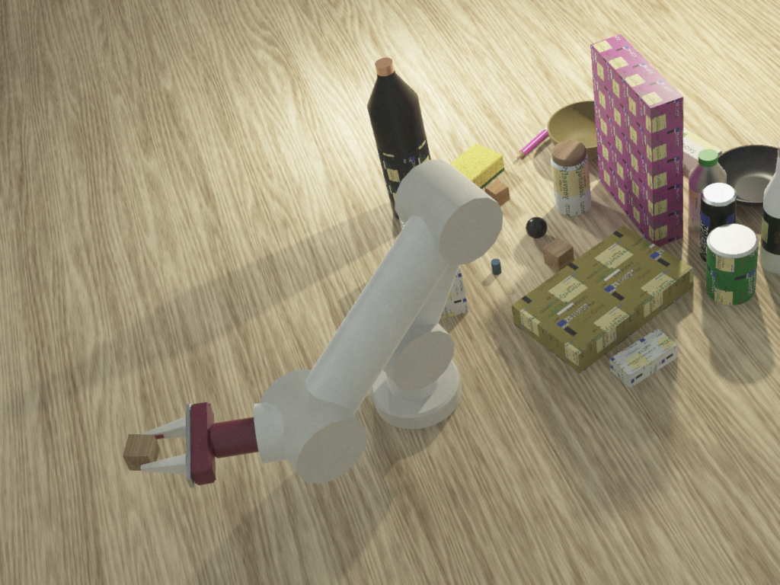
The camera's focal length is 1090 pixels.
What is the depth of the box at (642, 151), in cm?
178.8
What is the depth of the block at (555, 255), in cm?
182.8
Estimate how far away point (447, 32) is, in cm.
238.0
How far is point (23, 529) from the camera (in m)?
1.627
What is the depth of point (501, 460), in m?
1.552
